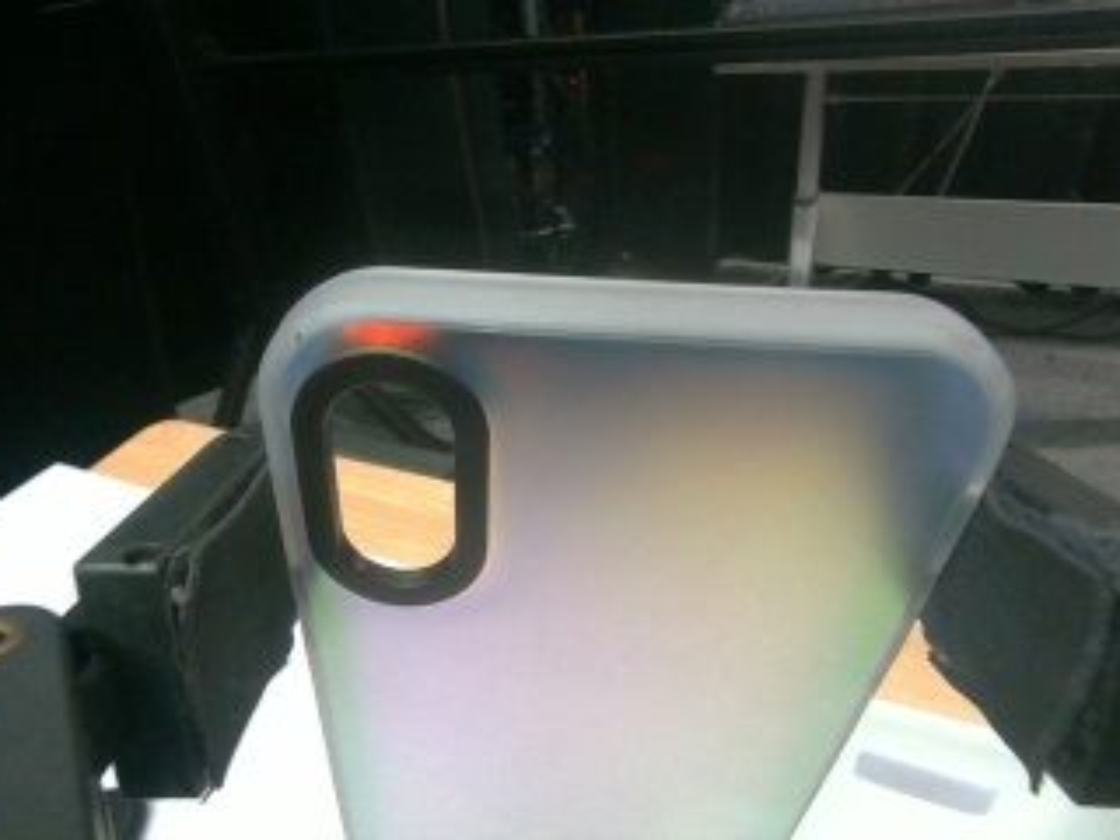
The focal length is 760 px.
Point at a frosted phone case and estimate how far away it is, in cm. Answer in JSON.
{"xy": [743, 439], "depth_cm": 6.9}
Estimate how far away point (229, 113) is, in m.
1.348
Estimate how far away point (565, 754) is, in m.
0.095
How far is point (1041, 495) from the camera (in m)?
0.074
